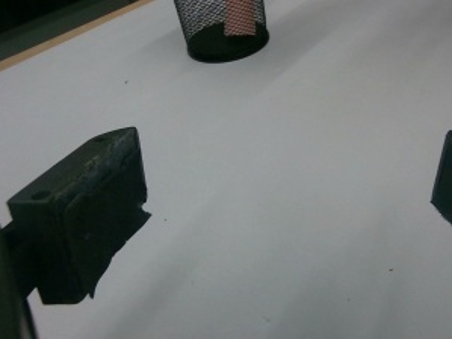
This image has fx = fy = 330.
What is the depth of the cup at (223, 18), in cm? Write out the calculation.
Real span ≈ 8.1 cm
Opposite edges: (179, 18), (265, 18)
Span in pixels = 265 − 179 = 86 px
Depth = focal length × real span ÷ span in pixels = 330 × 8.1 ÷ 86 = 31.1 cm
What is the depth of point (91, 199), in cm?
7.3
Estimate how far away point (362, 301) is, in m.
0.129
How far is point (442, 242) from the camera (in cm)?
14.3
